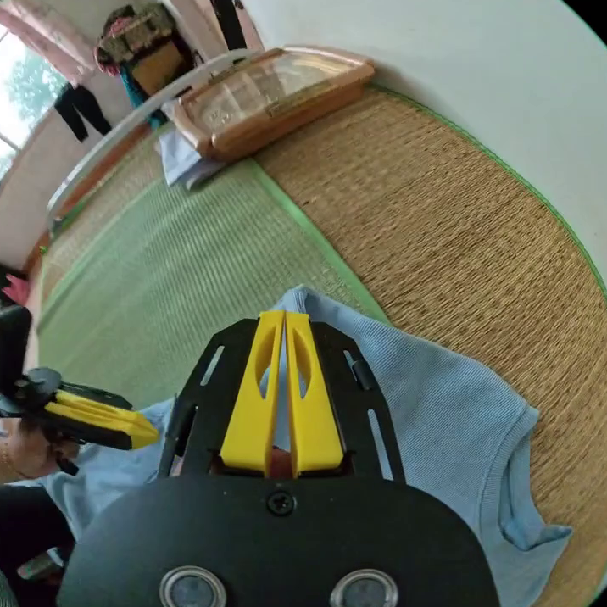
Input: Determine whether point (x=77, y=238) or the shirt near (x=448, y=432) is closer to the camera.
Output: The shirt near (x=448, y=432) is closer to the camera.
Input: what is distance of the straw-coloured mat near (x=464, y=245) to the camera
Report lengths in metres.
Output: I'd say 0.217 metres.
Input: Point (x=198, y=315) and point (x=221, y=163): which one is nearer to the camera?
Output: Looks like point (x=198, y=315).
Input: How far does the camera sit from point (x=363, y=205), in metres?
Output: It's about 0.259 metres away.
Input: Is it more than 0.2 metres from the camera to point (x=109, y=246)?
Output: yes
